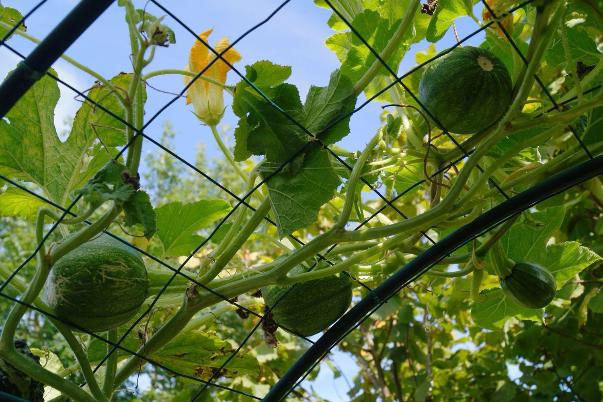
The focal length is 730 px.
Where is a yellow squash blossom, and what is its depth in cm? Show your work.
Pixel: (202, 87)
Opposite edges: (205, 122), (212, 29)
Size in the image = √((212 - 205)² + (122 - 29)²) = 93 px
True size ≈ 13.6 cm
Depth = focal length × true size / size in the image = 730 × 13.6 / 93 = 106.8 cm
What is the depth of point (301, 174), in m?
0.941
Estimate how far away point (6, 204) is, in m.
1.065
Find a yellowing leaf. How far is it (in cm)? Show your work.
Pixel: (206, 356)
Opposite edges: (160, 350), (259, 364)
Size in the image = √((259 - 160)² + (364 - 350)²) = 100 px
True size ≈ 15.5 cm
Depth = focal length × true size / size in the image = 730 × 15.5 / 100 = 113.2 cm
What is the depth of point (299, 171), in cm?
93.9
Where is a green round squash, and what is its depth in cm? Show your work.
Pixel: (97, 285)
Opposite edges: (46, 303), (144, 268)
Size in the image = √((144 - 46)² + (303 - 268)²) = 104 px
True size ≈ 12.8 cm
Depth = focal length × true size / size in the image = 730 × 12.8 / 104 = 89.8 cm
